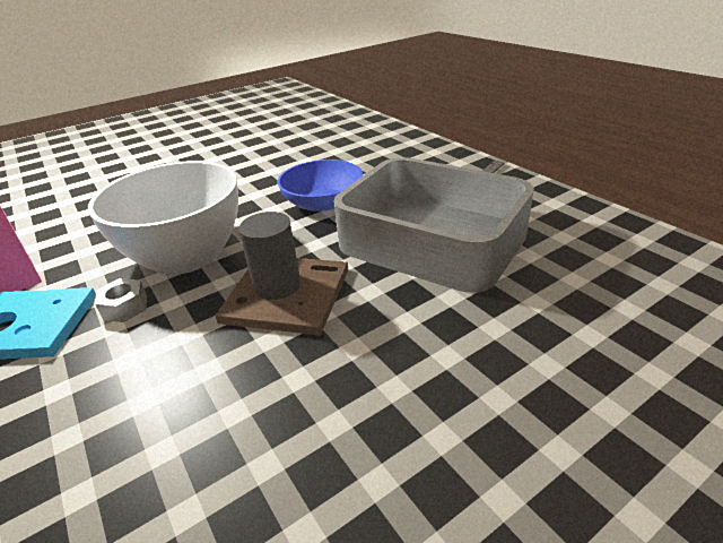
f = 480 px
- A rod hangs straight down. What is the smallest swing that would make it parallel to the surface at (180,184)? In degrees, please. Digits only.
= 14
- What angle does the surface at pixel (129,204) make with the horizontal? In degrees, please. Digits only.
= 74
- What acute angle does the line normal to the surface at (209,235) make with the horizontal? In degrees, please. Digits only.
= 18
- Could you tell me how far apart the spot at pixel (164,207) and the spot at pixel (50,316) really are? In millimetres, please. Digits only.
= 172
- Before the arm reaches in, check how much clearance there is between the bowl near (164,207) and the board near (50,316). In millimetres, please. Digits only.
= 43
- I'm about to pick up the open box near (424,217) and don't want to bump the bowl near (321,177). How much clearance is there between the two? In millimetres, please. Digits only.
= 20
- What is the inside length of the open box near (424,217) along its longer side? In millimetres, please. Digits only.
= 161
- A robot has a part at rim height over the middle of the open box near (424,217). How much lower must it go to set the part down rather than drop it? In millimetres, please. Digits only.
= 48
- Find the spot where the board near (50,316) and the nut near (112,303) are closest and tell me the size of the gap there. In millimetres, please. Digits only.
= 16
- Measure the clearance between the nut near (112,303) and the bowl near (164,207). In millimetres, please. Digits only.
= 19
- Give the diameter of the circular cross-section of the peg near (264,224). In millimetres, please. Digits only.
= 45
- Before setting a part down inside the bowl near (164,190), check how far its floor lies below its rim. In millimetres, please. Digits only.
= 69
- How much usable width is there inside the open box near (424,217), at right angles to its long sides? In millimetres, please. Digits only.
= 125
